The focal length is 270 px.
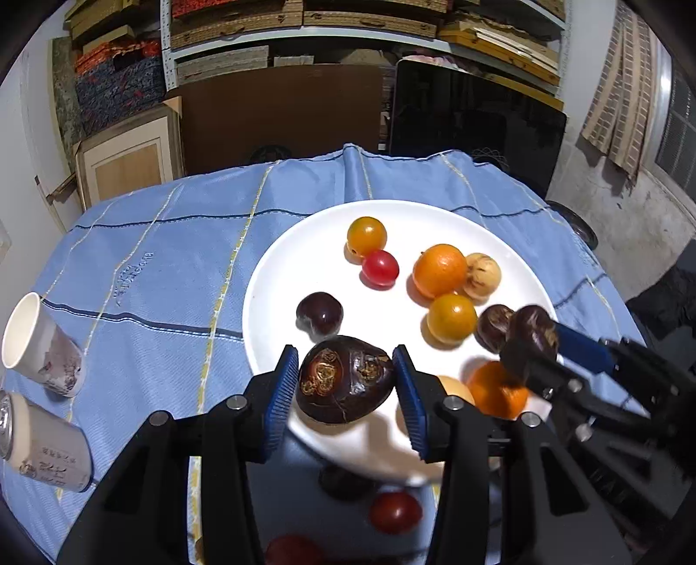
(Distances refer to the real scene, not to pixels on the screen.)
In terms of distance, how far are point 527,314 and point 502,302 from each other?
11.4cm

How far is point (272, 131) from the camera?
3.039 ft

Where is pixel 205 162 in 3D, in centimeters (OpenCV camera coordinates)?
(-58.7, -52.7, 94.3)

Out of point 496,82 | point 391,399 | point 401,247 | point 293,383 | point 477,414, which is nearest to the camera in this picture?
point 477,414

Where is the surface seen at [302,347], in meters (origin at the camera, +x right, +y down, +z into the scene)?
(-0.030, 0.044, 0.189)

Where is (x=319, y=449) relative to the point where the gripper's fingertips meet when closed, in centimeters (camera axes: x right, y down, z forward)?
(-1.2, 4.8, -1.3)

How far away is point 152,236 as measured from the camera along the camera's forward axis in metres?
0.281

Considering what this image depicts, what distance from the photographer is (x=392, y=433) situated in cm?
15.0

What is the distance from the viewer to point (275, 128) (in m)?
0.921

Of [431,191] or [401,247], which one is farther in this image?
[431,191]

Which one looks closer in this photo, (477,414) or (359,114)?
(477,414)

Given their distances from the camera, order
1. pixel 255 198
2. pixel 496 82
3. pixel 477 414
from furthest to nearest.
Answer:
pixel 496 82 → pixel 255 198 → pixel 477 414

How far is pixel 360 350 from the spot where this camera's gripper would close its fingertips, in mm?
17

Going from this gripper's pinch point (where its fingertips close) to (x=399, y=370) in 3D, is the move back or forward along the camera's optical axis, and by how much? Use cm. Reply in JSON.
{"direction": "back", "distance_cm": 2.3}

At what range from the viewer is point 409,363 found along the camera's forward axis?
103mm

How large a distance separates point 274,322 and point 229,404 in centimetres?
11.7

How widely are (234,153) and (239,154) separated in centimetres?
2.3

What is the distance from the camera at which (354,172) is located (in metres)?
0.355

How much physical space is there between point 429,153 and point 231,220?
0.991 metres

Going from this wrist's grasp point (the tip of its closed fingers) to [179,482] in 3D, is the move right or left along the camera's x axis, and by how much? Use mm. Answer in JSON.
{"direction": "left", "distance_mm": 46}

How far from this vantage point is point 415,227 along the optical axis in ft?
0.884

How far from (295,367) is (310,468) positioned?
0.082 meters

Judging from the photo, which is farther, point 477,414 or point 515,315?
point 515,315

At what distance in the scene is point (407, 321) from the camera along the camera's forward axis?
210 mm

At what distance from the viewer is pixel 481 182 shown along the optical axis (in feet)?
1.302

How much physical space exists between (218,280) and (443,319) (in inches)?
7.87

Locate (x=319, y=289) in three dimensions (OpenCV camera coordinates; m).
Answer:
(-0.021, 0.003, 0.224)
